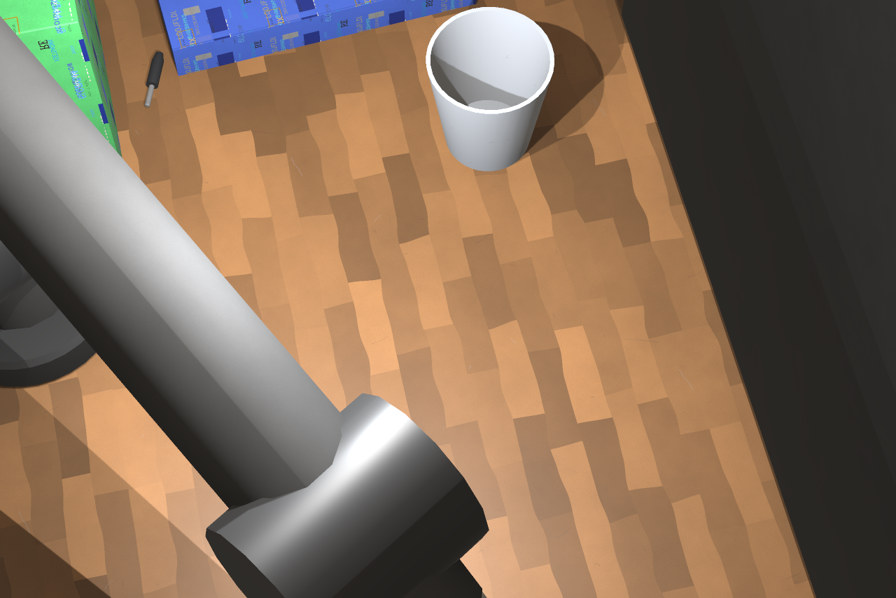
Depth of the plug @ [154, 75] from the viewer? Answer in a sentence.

Relative to the camera, the plug @ [154, 75] sits at a depth of 1.38 meters.

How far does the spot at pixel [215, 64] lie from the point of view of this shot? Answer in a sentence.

Along the camera's viewing axis, the spot at pixel [215, 64] is 1.39 meters out.

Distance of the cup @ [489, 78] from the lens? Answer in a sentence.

The distance from the camera to the cup @ [489, 78] is 1.36 meters.

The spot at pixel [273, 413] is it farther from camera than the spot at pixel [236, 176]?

no

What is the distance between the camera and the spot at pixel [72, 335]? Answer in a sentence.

In camera coordinates, the spot at pixel [72, 335] has a depth of 1.26 meters.

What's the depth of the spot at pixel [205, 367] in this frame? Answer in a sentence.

The spot at pixel [205, 367] is at a depth of 0.95 meters.

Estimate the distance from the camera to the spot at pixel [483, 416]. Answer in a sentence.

The range from the camera to the spot at pixel [483, 416] is 1.27 meters.

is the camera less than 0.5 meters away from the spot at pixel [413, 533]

no

